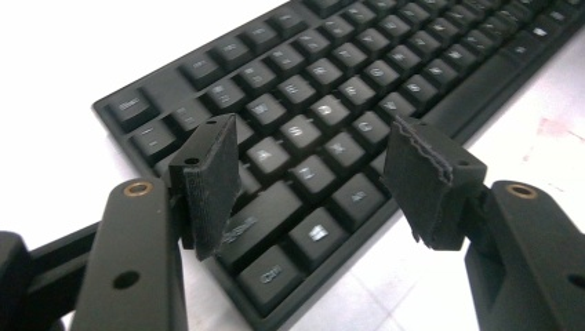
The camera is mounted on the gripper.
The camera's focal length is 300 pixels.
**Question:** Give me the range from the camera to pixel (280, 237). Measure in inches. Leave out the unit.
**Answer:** 5

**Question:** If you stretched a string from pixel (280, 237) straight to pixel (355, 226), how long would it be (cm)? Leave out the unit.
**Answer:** 3

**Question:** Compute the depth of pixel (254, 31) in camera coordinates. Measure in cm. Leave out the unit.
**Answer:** 16

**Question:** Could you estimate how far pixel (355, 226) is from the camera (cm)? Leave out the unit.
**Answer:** 12

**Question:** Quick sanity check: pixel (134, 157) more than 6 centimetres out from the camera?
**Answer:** yep

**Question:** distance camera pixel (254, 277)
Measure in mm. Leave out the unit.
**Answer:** 109

